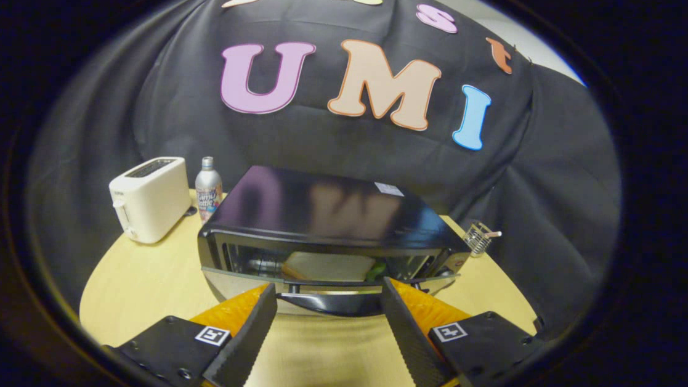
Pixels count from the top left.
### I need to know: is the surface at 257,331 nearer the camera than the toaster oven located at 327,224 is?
yes

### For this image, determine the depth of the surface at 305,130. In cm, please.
59.3 centimeters, roughly.

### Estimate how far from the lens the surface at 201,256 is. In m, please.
The depth is 0.154 meters.

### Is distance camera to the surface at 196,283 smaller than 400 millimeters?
yes

